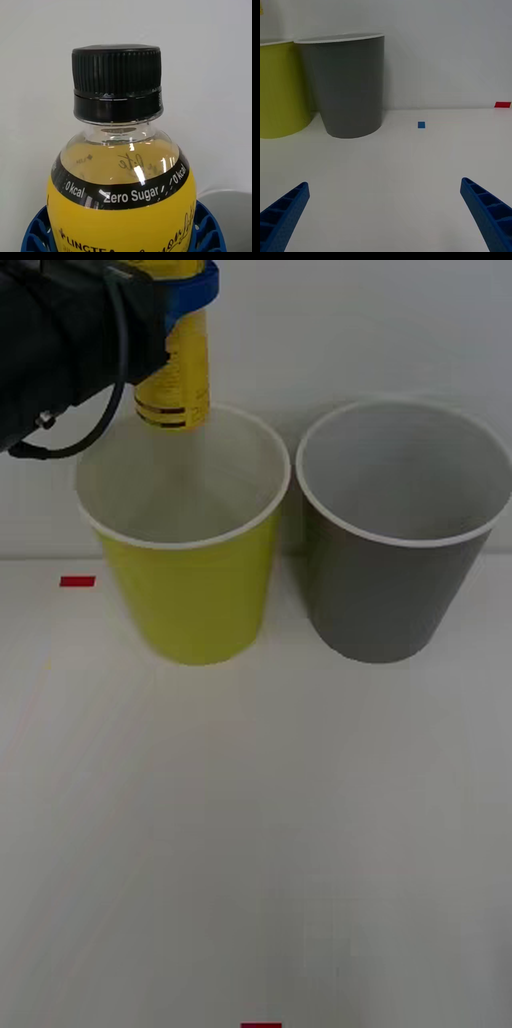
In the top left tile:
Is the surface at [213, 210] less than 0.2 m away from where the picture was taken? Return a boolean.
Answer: false
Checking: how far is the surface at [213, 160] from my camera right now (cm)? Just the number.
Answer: 34.6
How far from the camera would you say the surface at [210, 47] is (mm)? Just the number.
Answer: 277
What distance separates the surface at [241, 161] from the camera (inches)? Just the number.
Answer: 15.0
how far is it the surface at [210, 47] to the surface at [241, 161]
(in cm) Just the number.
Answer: 22.6
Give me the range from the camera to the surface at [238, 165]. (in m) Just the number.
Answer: 0.381
